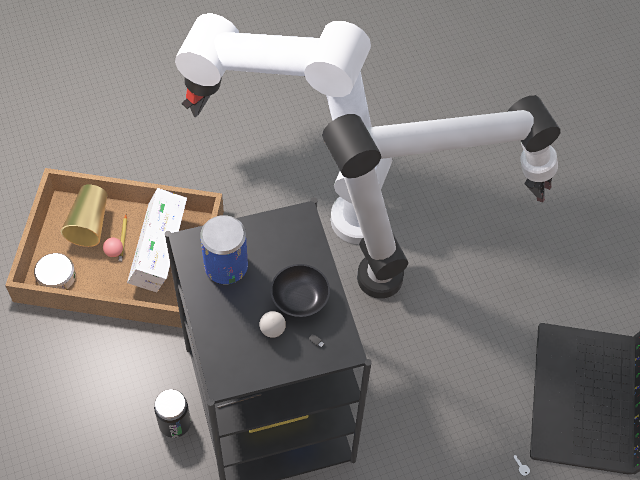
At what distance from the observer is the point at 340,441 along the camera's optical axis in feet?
7.374

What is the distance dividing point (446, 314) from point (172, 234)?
72.7cm

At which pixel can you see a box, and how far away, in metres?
[153, 241], 2.350 metres

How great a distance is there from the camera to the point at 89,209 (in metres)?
2.398

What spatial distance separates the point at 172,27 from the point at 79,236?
0.649 m

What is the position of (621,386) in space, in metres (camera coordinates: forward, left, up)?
(2.322, -0.625, -0.304)

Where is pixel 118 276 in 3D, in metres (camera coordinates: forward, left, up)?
(2.433, 0.438, -0.079)

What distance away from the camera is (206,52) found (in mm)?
2118

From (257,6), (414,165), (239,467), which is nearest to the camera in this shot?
(239,467)

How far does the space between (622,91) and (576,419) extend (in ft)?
2.887

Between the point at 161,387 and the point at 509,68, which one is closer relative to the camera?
the point at 161,387

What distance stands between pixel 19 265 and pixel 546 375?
44.57 inches

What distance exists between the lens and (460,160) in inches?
102.89

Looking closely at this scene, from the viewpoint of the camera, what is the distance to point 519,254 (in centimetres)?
248.9

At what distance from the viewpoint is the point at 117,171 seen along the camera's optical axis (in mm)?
2574

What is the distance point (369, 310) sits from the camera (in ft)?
7.906

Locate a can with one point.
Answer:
[55,271]

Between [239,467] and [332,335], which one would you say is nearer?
[332,335]

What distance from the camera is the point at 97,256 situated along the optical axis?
2.457 meters
